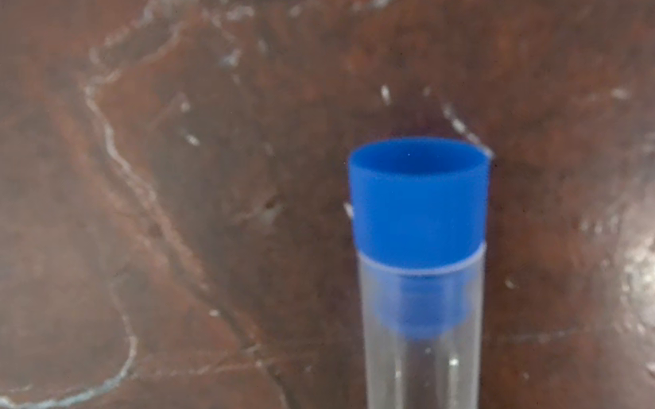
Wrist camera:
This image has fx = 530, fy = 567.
Depth comparison of pixel (650, 288) and pixel (25, 316): the farther is pixel (25, 316).
Measured point to point, pixel (236, 344) and pixel (650, 288) are 6cm apart.
Measured from the camera, pixel (494, 132) is 6cm away.
Pixel (236, 344) is at a depth of 8cm.
In this image, the depth of pixel (353, 214) is roughly 7cm.
Seen from the camera, pixel (184, 58) lies at a depth of 7cm.
